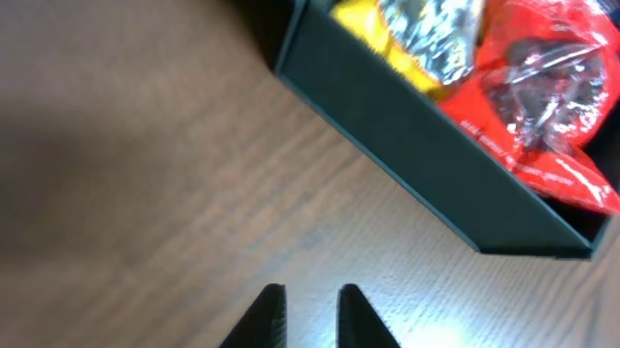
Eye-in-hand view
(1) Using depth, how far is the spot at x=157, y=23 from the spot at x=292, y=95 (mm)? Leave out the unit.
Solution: 93
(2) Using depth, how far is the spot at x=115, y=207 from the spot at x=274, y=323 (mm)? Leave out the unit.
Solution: 164
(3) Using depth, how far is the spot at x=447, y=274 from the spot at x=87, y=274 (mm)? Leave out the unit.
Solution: 210
